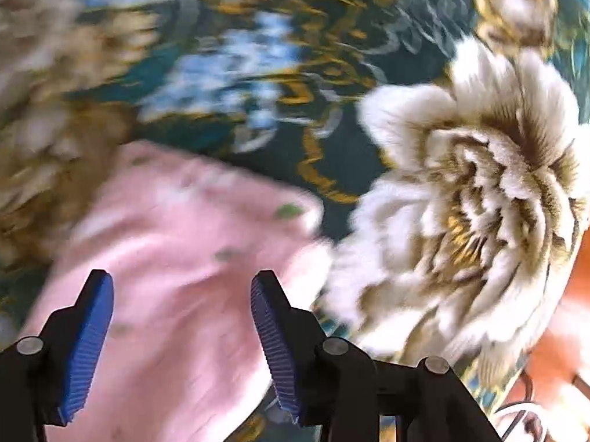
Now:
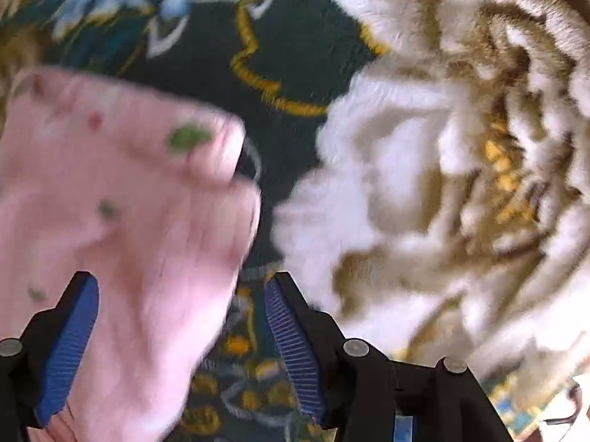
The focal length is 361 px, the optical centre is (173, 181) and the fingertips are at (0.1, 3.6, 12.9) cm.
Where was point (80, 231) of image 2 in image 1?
[188, 273]
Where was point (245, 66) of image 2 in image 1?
[311, 169]
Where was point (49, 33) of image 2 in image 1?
[136, 114]
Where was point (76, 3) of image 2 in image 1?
[170, 96]
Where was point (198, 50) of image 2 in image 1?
[278, 154]
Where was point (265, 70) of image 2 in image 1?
[324, 173]
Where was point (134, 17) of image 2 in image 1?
[225, 120]
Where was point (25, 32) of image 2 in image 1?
[108, 107]
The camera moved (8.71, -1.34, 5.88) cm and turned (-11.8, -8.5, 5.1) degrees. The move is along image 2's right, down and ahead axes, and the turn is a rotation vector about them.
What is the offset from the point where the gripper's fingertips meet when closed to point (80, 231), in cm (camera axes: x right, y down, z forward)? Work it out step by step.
Same point in image 1: (188, 273)
Lens distortion: small
Without the rotation = (188, 273) rotated by (11.8, 8.5, -5.1) degrees = (246, 194)
Shift in x = 246 - 80 = 166 px
Pixels from centre = 246 - 173 = 73 px
Depth = (focal length * move right - pixels from centre * move ahead) / shift = (361 * 8.71 - 73 * 5.88) / 166 = (3144.31 - 429.24) / 166 = 2715.07 / 166 = 16.4 cm
Right of the camera = (x - centre x) * depth / focal length = (80 - 173) * 16.4 / 361 = -4.2 cm
Down from the camera = (y - centre y) * depth / focal length = (231 - 181) * 16.4 / 361 = 2.3 cm
Offset = (right, down, depth) - fingertips = (-4.2, 2.3, 16.4) - (0.1, 3.6, 12.9) = (-4.3, -1.3, 3.5) cm
Between the fingers? no
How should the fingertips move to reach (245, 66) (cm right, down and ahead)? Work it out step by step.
Same point in image 1: (311, 169)
Lens distortion: small
Without the rotation = (311, 169) rotated by (11.8, 8.5, -5.1) degrees = (377, 73)
Shift in x = 377 - 245 = 132 px
Pixels from centre = 377 - 173 = 204 px
Depth = (focal length * move right - pixels from centre * move ahead) / shift = (361 * 8.71 - 204 * 5.88) / 132 = (3144.31 - 1199.52) / 132 = 1944.79 / 132 = 14.7 cm
Right of the camera: about 3.1 cm
Down from the camera: about -4.9 cm
Offset = (right, down, depth) - fingertips = (3.1, -4.9, 14.7) - (0.1, 3.6, 12.9) = (3.0, -8.5, 1.8) cm
Between the fingers? no
